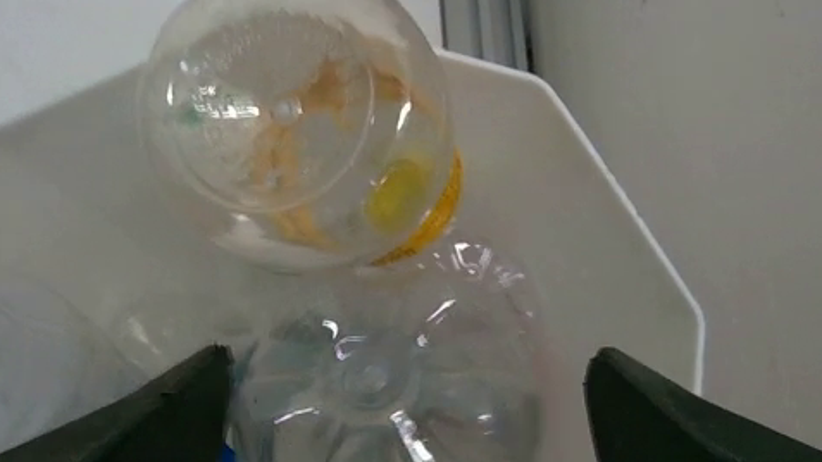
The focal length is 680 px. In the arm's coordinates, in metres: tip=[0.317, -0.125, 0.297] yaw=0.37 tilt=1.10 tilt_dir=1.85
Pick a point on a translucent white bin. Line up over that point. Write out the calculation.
Translucent white bin: at (54, 202)
Going straight down, the gripper lands at: (331, 408)
Gap right in the picture ~ -0.093 m
Gap up in the picture ~ 0.048 m
Picture right, in the arm's axes = (cos(yaw), sin(yaw)) = (cos(0.37), sin(0.37)) = (0.932, 0.362)
Picture up, in the arm's axes = (-sin(yaw), cos(yaw)) = (-0.362, 0.932)
Move = gap right * picture right + gap up * picture up = -0.093 * (0.932, 0.362) + 0.048 * (-0.362, 0.932) = (-0.104, 0.011) m
Goal = tip + move = (0.317, -0.125) + (-0.104, 0.011) = (0.213, -0.114) m
Distance to move = sqrt((-0.104)**2 + 0.011**2) = 0.105 m
Lined up before moving (within 0.02 m)? 0.105 >= 0.02, so no
